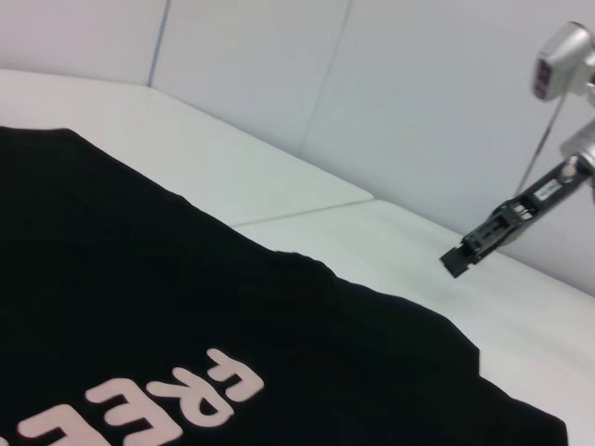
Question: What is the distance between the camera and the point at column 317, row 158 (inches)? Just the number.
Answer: 39.4

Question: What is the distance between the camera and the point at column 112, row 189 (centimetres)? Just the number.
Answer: 58.9

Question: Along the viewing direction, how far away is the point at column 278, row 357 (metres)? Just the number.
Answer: 0.403

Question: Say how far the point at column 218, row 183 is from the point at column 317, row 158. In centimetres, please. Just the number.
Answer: 30.9

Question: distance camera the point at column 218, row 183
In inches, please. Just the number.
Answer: 28.9

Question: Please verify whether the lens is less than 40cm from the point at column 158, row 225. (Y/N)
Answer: N

